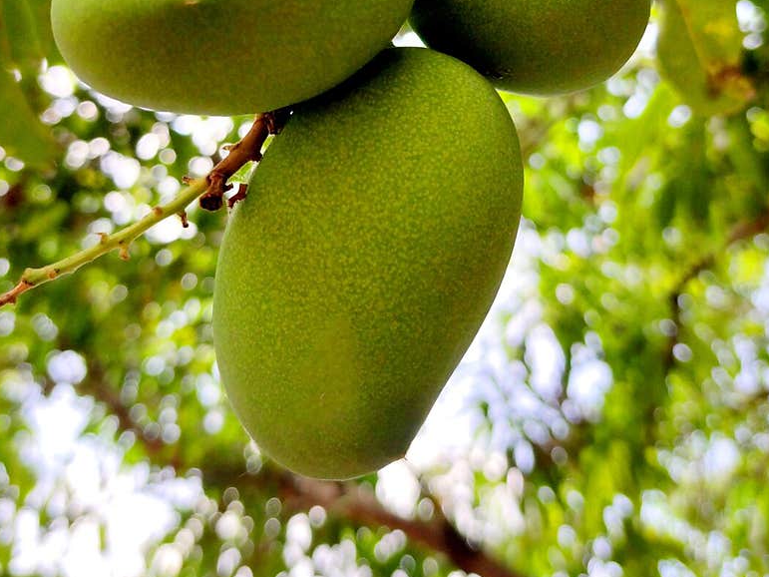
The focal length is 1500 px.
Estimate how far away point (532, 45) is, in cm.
35.0
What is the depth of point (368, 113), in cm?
33.3
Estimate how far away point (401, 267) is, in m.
0.320
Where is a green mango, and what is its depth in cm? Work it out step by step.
Location: (366, 260)
Edge pixels: (284, 464), (448, 58)
Apparent size = √((448 - 284)² + (464 - 58)²) = 438 px
Real size ≈ 9.5 cm
Depth = focal length × real size / apparent size = 1500 × 9.5 / 438 = 32.5 cm
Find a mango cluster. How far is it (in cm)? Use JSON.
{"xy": [325, 21], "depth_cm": 31.8}
